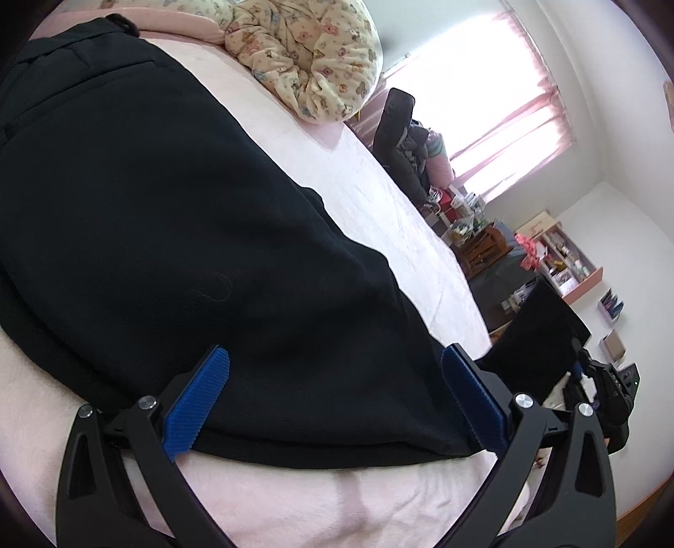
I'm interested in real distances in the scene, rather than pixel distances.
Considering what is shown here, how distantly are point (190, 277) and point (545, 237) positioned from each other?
337.5cm

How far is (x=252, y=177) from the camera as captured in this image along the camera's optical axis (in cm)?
16.9

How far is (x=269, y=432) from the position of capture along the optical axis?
112 mm

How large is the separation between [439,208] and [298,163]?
2067mm

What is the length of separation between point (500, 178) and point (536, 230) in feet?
2.73

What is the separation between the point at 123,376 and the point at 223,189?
124 millimetres

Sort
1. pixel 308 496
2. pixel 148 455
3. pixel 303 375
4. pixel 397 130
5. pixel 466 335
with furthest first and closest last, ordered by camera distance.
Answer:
pixel 397 130
pixel 466 335
pixel 303 375
pixel 308 496
pixel 148 455

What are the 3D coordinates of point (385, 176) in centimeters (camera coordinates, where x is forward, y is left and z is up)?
(102.4, -20.1, 41.4)

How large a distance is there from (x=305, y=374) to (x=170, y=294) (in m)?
0.09

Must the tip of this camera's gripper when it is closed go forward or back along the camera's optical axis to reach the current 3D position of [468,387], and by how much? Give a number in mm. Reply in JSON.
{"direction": "back", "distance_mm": 50}

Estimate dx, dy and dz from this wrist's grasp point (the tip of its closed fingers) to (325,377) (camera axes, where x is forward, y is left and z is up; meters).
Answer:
(0.035, 0.007, -0.033)

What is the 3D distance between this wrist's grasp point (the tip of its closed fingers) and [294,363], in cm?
4.1

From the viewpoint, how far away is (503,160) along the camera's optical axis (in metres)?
2.11

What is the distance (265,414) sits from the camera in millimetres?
117

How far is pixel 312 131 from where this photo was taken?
527 millimetres

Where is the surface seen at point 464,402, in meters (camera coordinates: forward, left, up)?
(0.081, -0.048, -0.048)

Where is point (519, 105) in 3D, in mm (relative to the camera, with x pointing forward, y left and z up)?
(1628, -1749, 1636)

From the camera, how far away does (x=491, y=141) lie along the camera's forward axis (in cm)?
195.2

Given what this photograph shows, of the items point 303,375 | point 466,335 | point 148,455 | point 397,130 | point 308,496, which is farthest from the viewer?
point 397,130

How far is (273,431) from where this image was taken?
0.11m

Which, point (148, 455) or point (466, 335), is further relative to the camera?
point (466, 335)

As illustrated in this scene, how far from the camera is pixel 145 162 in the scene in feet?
0.35

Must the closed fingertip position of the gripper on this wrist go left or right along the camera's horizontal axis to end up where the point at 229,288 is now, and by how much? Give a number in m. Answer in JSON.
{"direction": "left", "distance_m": 0.058}

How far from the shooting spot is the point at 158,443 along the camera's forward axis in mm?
44

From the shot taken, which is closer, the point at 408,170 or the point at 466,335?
the point at 466,335

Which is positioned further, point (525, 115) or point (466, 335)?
point (525, 115)

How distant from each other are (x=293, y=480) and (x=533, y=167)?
125.65 inches
